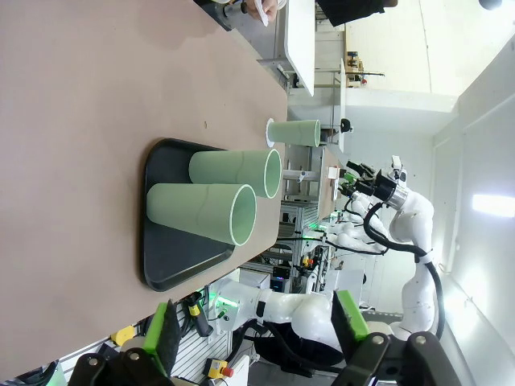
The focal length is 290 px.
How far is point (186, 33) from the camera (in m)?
0.475
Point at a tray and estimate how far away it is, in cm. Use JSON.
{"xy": [174, 255], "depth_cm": 52.2}
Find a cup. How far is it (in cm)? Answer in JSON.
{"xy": [213, 211], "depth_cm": 37.5}
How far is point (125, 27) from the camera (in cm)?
34.1
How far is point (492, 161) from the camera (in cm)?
230.1
